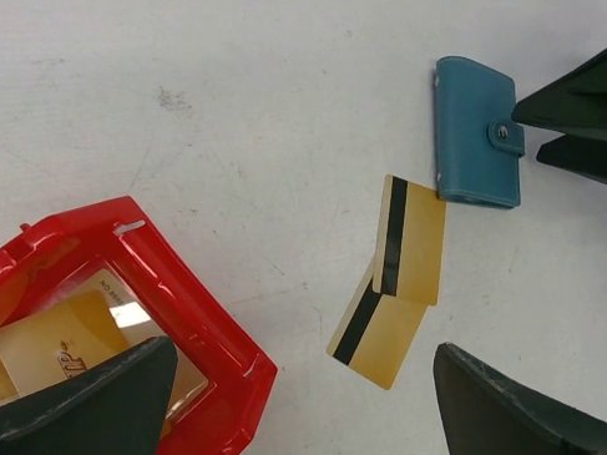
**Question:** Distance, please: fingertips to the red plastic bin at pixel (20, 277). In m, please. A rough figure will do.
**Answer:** The gap is 0.12 meters.

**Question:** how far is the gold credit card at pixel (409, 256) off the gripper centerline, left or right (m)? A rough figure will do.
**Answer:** Best guess: 0.07 meters to the right.

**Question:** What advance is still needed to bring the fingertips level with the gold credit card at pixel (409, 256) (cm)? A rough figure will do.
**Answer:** Around 16 centimeters to go.

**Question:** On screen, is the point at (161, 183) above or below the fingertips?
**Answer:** The point at (161, 183) appears above the fingertips in the picture.

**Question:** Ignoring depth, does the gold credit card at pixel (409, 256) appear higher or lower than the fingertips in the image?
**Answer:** The gold credit card at pixel (409, 256) is higher in the image.

